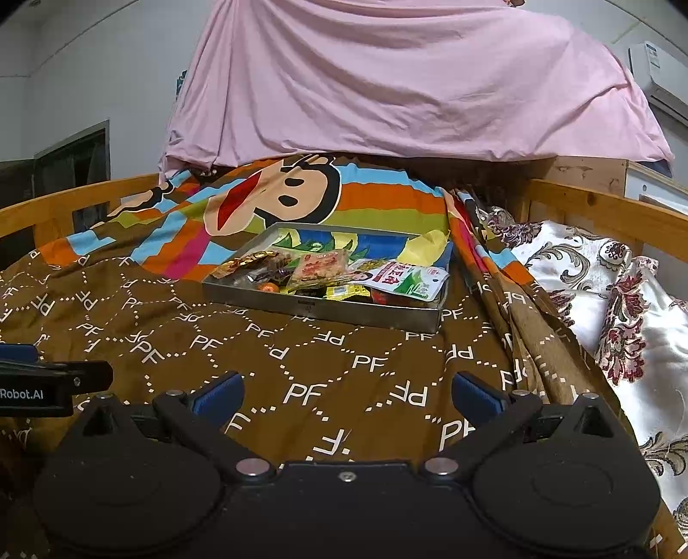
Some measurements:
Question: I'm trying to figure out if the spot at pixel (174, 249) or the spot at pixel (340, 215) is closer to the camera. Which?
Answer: the spot at pixel (174, 249)

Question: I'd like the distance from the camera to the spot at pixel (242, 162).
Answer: approx. 89.2 cm

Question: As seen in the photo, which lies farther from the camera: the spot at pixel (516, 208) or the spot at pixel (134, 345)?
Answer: the spot at pixel (516, 208)

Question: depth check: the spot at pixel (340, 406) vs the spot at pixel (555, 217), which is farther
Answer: the spot at pixel (555, 217)

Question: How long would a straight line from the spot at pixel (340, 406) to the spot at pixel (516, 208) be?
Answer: approx. 77.8 cm

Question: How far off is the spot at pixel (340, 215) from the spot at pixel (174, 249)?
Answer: approx. 34.6 cm

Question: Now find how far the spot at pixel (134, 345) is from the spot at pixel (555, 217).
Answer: approx. 77.3 cm

